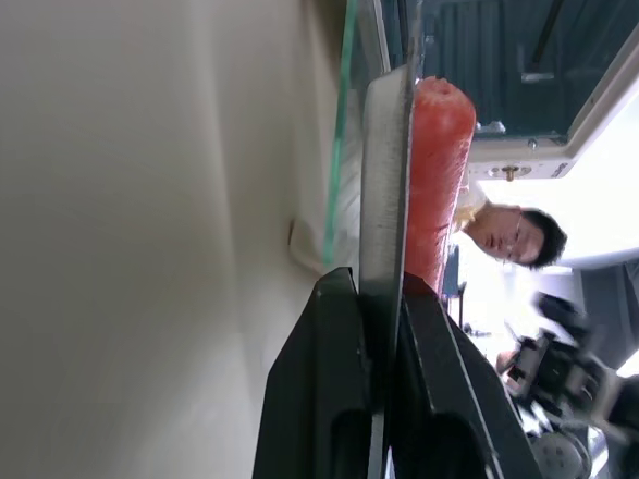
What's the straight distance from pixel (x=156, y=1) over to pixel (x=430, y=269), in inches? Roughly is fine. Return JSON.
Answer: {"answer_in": 4}
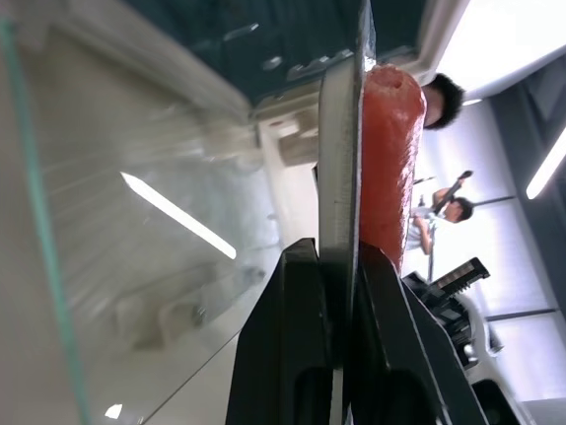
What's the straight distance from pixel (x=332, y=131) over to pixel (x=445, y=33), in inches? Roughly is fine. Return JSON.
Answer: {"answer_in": 11}
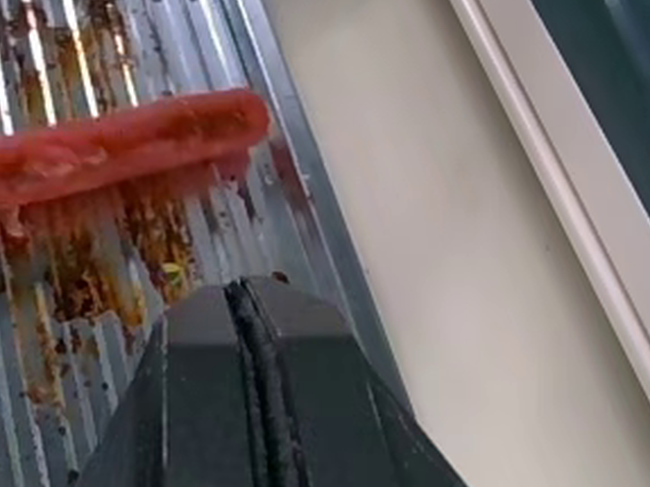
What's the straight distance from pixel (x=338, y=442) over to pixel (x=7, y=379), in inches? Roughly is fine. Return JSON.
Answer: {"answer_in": 7}
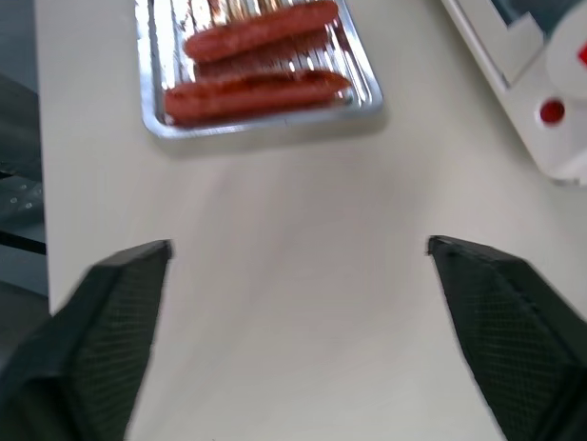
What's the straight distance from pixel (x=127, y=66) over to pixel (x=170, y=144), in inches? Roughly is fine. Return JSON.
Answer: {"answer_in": 3}
